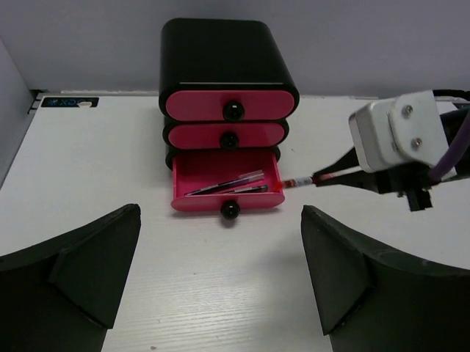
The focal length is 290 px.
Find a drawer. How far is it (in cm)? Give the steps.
Pixel: (255, 135)
Endpoints: (164, 137), (287, 134)
Apparent size = sqrt((287 - 164)^2 + (137 - 134)^2) = 123 px
Actual size ≈ 19.1 cm
Distance = focal length * actual size / apparent size = 290 * 19.1 / 123 = 45.0 cm
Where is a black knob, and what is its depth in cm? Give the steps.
Pixel: (233, 111)
Endpoints: (223, 111), (244, 111)
Apparent size = 244 - 223 = 21 px
Actual size ≈ 2.8 cm
Distance = focal length * actual size / apparent size = 290 * 2.8 / 21 = 38.7 cm
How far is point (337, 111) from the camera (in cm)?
66.4
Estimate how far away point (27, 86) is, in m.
0.61
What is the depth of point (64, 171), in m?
0.49
